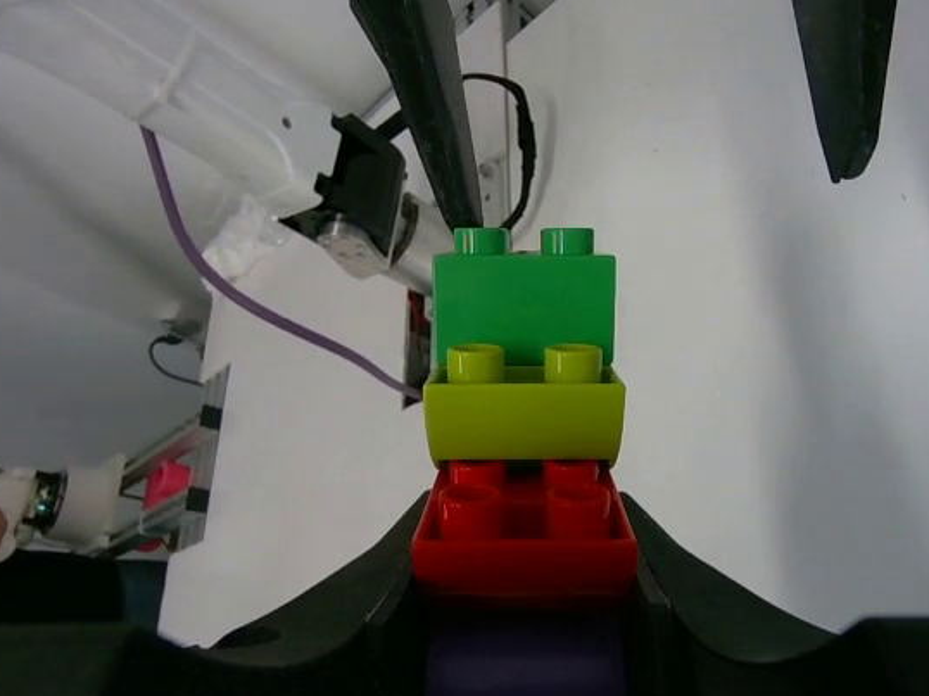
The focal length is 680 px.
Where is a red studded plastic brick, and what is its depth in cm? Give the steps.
Position in the image: (510, 531)
Edge pixels: (417, 531), (631, 531)
Apparent size = 631 - 417 = 214 px
Physical size: about 3.2 cm
Distance from the camera = focal length * physical size / apparent size = 680 * 3.2 / 214 = 10.2 cm
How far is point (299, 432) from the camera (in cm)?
71.0
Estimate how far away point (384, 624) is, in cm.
7.9
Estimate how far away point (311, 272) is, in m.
0.803
